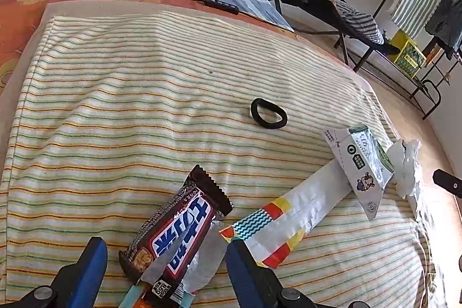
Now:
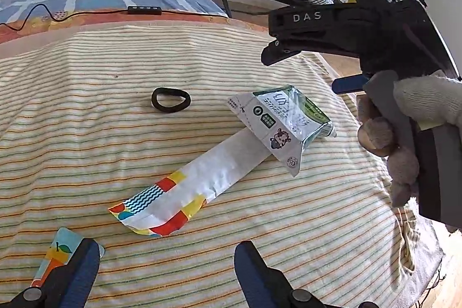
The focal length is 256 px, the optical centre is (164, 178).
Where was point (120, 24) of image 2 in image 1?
[204, 14]
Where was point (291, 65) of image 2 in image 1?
[357, 101]
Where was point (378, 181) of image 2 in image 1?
[415, 232]
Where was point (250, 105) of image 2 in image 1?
[345, 142]
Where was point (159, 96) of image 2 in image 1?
[259, 108]
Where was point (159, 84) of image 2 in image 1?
[254, 93]
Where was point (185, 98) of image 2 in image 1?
[282, 117]
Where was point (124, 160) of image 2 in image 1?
[227, 173]
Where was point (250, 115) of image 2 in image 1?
[344, 152]
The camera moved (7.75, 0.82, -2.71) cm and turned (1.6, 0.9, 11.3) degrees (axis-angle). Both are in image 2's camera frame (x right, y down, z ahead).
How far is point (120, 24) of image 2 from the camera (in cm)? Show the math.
In image 1: (204, 14)
Lens distortion: too large to triangulate
Estimated depth ≈ 34.7 cm
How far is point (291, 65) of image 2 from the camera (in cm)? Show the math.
In image 1: (357, 101)
Lens distortion: too large to triangulate
Estimated depth ≈ 36.6 cm
